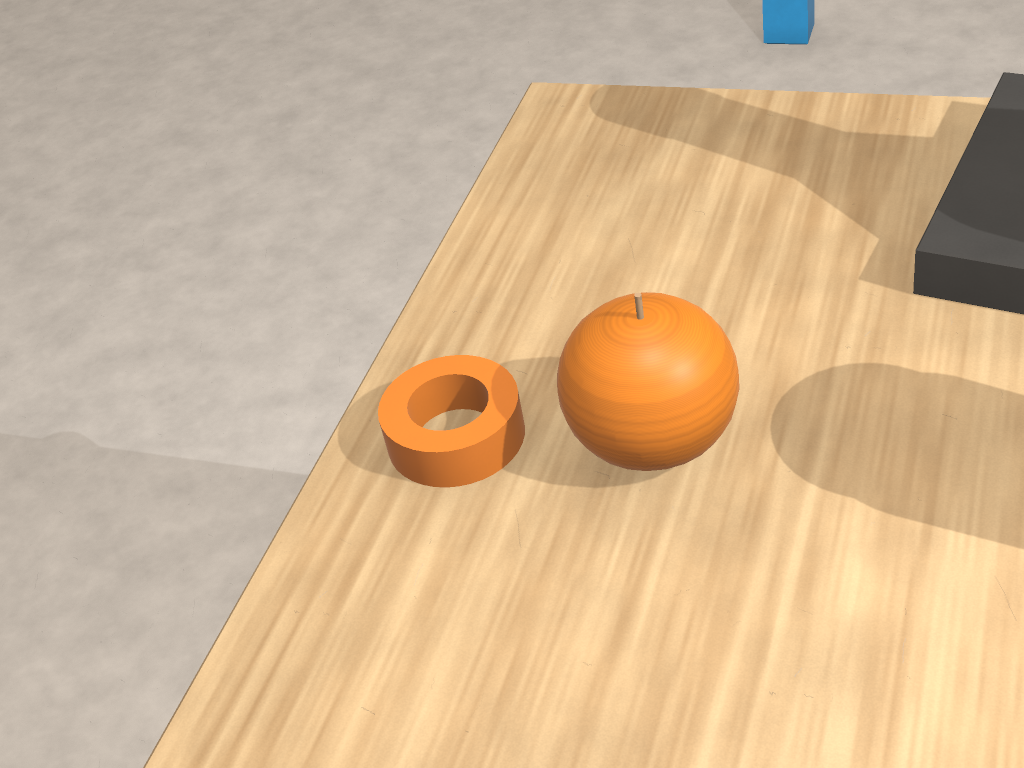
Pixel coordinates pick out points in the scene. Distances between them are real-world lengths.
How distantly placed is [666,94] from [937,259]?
21.1 centimetres

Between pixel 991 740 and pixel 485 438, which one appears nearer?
pixel 991 740

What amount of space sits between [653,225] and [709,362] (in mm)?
163

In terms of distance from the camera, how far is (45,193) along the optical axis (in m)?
2.396

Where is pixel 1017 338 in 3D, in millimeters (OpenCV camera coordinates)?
(198, -18, 552)

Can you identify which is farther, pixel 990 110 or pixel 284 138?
pixel 284 138

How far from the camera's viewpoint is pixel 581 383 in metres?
0.497

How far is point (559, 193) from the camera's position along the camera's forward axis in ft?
2.206

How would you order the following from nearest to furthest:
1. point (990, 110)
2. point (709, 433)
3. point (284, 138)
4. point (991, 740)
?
point (991, 740)
point (709, 433)
point (990, 110)
point (284, 138)

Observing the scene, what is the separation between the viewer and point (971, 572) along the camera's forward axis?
0.471 meters

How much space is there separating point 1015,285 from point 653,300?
0.154 m

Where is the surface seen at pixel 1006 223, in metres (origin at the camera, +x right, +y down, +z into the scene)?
(0.199, -0.065, 0.568)

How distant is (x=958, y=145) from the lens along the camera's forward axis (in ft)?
2.145

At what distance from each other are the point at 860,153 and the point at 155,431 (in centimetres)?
139.8

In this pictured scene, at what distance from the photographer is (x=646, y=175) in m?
0.673

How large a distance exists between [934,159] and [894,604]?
0.863 feet

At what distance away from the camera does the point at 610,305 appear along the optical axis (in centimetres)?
51.1

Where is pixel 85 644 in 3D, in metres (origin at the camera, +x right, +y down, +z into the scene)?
(-0.493, 0.301, 1.627)

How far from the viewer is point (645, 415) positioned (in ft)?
1.600

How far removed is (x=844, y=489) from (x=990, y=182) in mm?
169

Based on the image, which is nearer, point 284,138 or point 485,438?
point 485,438

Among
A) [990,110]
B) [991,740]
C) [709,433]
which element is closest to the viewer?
[991,740]

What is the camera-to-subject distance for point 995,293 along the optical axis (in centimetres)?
56.0
